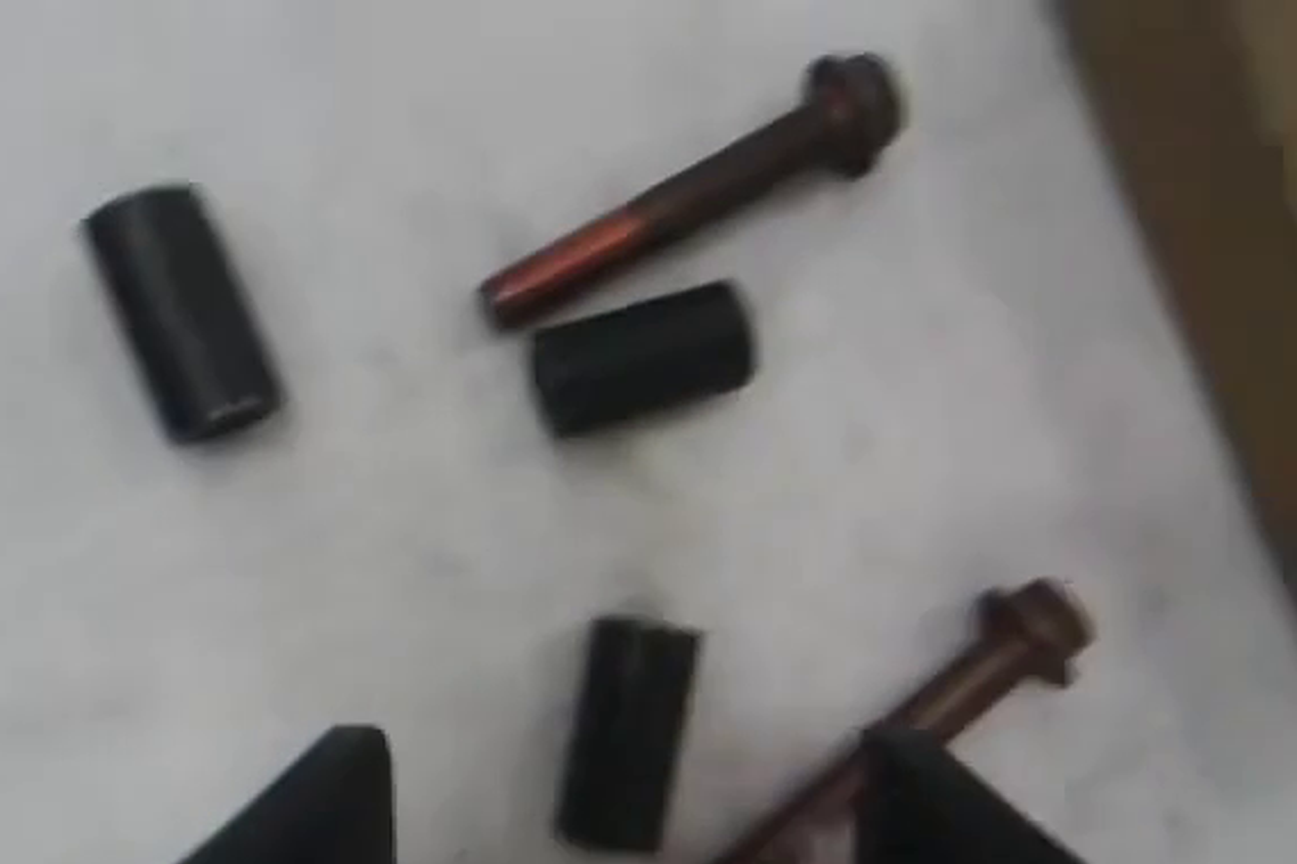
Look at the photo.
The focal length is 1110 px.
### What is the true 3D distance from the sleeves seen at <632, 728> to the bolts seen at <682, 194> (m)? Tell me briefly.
distance from the sleeves seen at <632, 728> to the bolts seen at <682, 194> is roughly 0.085 metres

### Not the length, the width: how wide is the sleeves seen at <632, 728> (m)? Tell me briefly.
A gripper closing on the sleeves seen at <632, 728> needs an opening of about 0.017 metres.

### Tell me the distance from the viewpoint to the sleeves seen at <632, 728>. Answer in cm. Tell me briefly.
The sleeves seen at <632, 728> appears at a camera distance of 17.2 centimetres.

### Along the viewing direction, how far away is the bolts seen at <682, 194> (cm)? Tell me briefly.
In camera coordinates, the bolts seen at <682, 194> has a depth of 17.9 centimetres.

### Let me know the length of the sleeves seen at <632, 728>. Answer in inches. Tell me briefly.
At its longest, the sleeves seen at <632, 728> measures roughly 1.4 inches.

